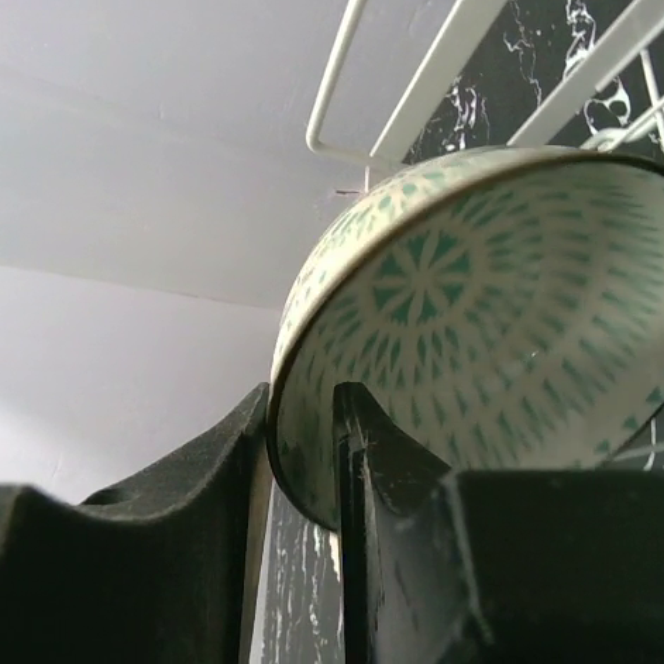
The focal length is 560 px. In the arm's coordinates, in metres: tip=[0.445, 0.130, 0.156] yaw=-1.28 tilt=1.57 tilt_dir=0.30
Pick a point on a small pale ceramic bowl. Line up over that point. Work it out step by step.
Small pale ceramic bowl: pixel (519, 298)
Where the gripper would land: (308, 393)
Gap right in the image ≈ 0.014 m
Gap up in the image ≈ 0.039 m
Image right, in the arm's axes = (cos(yaw), sin(yaw)) = (cos(-1.28), sin(-1.28)) = (0.287, -0.958)
Image up, in the arm's axes = (-sin(yaw), cos(yaw)) = (0.958, 0.287)
Move = gap right × image right + gap up × image up = 0.014 × (0.287, -0.958) + 0.039 × (0.958, 0.287) = (0.041, -0.002) m
Goal = tip + move = (0.445, 0.130) + (0.041, -0.002) = (0.486, 0.128) m
Distance to move = √(0.041² + (-0.002)²) = 0.041 m
Already lined up (within 0.02 m)? 0.041 ≥ 0.02, so no
